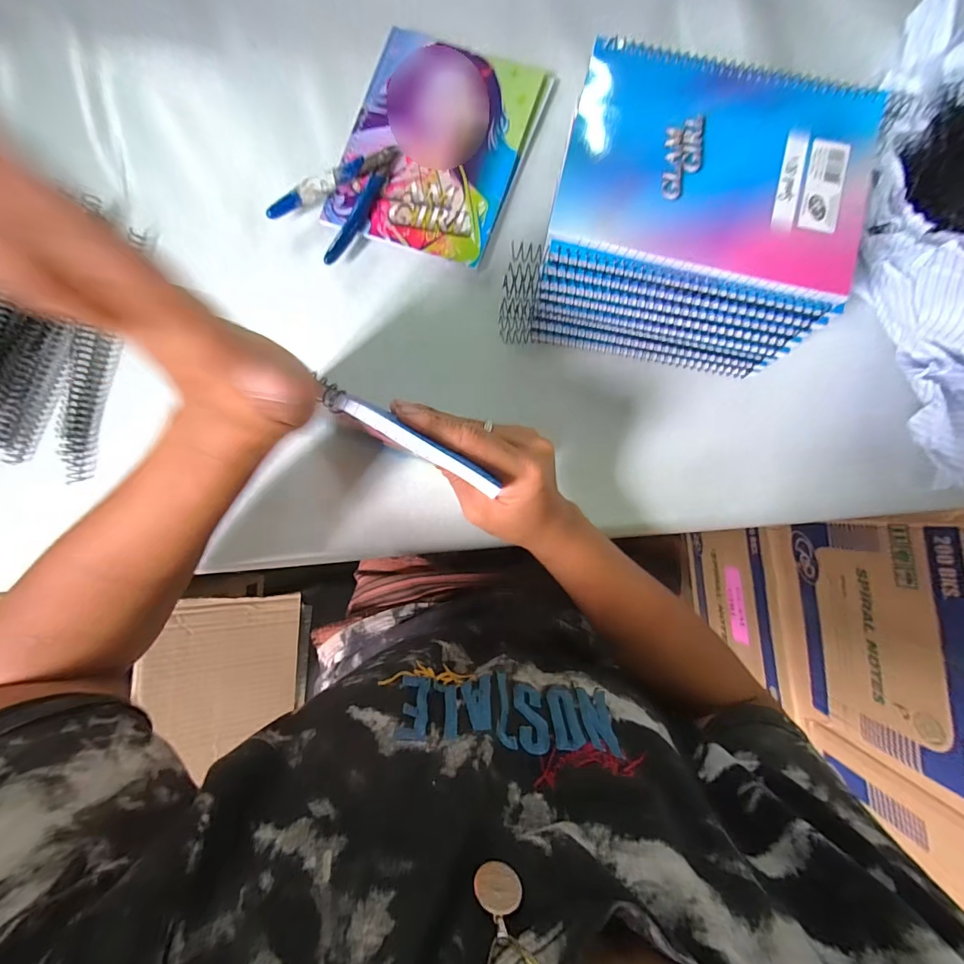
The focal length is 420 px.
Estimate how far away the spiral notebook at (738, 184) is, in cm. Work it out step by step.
Edge pixels: (568, 139), (867, 199)
Real size ≈ 20.2 cm
Size in the image = sqrt((867 - 568)^2 + (199 - 139)^2) = 305 px
Depth = focal length * real size / size in the image = 420 * 20.2 / 305 = 27.8 cm
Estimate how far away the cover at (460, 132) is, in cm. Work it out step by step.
Edge pixels: (475, 52), (400, 246)
Real size ≈ 18.4 cm
Size in the image = sqrt((475 - 400)^2 + (246 - 52)^2) = 208 px
Depth = focal length * real size / size in the image = 420 * 18.4 / 208 = 37.2 cm
